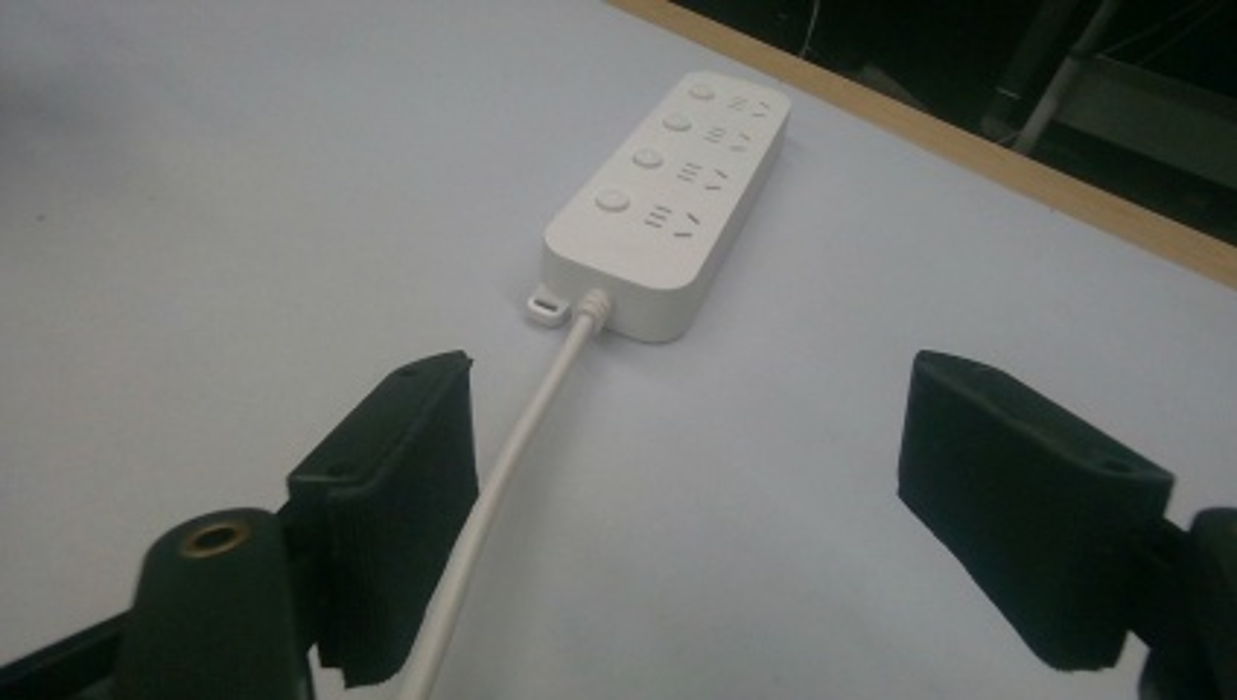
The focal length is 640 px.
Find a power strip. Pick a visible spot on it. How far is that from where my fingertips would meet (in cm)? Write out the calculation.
Where the fingertips would meet: pixel (667, 386), depth ~ 11.2 cm
Power strip: pixel (643, 234), depth ~ 26.9 cm
Ahead = object depth - fingertip depth = 26.9 - 11.2 = 15.7 cm
Right of the fingertips ~ 0.2 cm
Down from the fingertips ~ -5.5 cm
Total distance = sqrt(ahead**2 + right**2 + down**2) = sqrt(15.7**2 + 0.2**2 + (-5.5)**2) = 16.6 cm
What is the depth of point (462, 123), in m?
0.378
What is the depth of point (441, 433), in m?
0.083
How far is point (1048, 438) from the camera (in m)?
0.073
